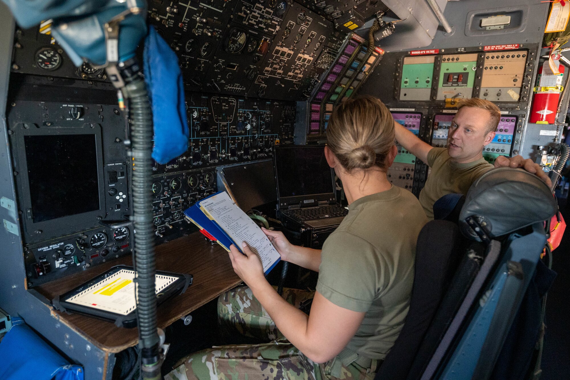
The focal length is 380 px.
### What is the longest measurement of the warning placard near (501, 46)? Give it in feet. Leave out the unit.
0.6

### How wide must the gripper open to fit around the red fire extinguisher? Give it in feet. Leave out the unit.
0.4

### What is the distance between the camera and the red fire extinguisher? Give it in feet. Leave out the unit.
6.2

